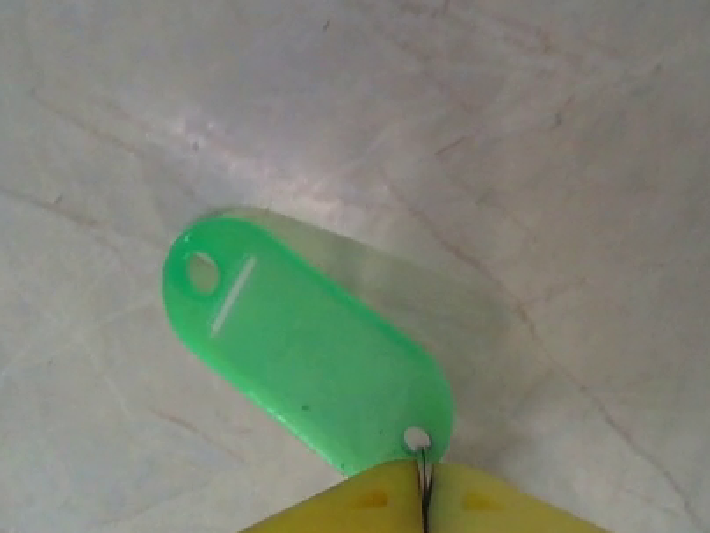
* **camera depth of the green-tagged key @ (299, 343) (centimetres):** 10.4
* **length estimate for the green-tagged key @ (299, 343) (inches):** 2.1
